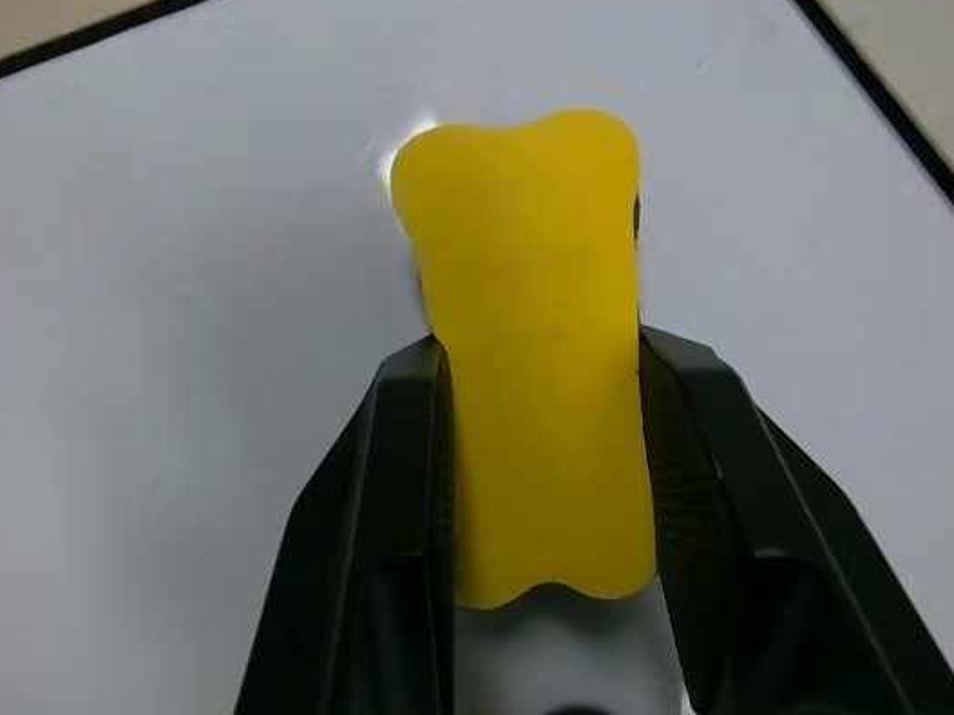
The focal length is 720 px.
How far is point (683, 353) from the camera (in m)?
0.087
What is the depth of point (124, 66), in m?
0.144
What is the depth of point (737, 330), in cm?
12.5
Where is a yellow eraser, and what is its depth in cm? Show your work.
Pixel: (518, 214)
Edges: (512, 129), (544, 581)
Size in the image = sqrt((544 - 512)^2 + (581 - 129)^2) = 453 px
True size ≈ 6.0 cm
Depth = focal length * true size / size in the image = 720 * 6.0 / 453 = 9.5 cm
